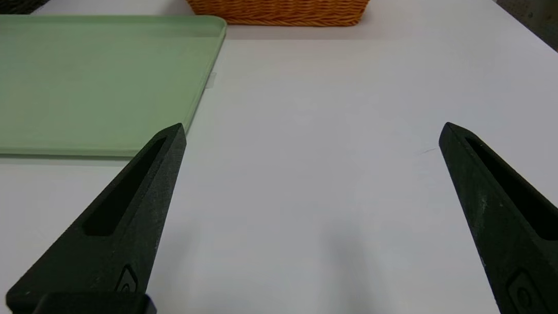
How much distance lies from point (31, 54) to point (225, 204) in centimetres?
33.6

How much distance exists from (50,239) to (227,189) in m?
0.11

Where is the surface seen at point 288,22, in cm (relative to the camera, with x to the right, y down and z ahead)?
(1.2, -17.7, 43.8)

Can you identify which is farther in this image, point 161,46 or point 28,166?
point 161,46

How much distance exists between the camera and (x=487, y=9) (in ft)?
1.59

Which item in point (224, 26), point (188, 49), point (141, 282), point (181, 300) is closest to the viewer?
point (141, 282)

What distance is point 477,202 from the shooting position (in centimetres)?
9.3

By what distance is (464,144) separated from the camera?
0.10 m

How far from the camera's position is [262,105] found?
309 mm

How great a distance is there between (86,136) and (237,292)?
7.52 inches

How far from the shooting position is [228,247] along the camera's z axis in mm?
204

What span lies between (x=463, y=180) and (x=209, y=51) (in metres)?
0.34

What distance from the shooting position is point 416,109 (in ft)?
0.99

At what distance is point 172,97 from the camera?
32.0cm

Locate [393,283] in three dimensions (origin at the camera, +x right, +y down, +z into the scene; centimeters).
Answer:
(6.3, 7.0, 18.5)

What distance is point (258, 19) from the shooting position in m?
0.44

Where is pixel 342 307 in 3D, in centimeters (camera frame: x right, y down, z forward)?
(3.3, 7.9, 17.7)

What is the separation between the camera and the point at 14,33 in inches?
16.90

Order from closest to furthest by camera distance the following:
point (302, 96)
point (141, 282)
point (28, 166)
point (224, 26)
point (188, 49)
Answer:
point (141, 282), point (28, 166), point (302, 96), point (188, 49), point (224, 26)

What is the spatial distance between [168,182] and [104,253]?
0.120 feet

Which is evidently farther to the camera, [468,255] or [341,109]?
[341,109]

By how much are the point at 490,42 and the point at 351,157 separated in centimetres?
28.7

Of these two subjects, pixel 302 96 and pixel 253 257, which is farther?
pixel 302 96
